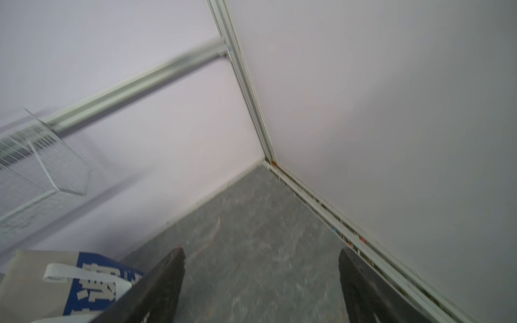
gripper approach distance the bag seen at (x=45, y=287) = 95 mm
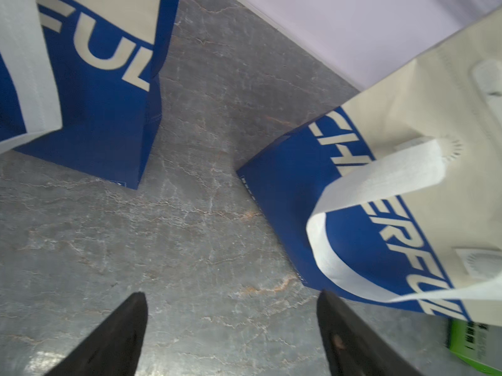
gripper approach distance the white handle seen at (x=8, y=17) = 41 mm
